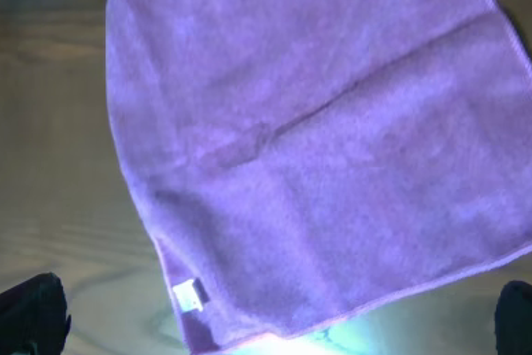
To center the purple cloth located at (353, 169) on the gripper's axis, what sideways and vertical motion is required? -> Right 4.9 cm; down 6.3 cm
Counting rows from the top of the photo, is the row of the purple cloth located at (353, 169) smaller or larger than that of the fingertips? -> Smaller
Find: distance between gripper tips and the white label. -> 26.5 cm
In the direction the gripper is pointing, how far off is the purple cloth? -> 19.1 cm
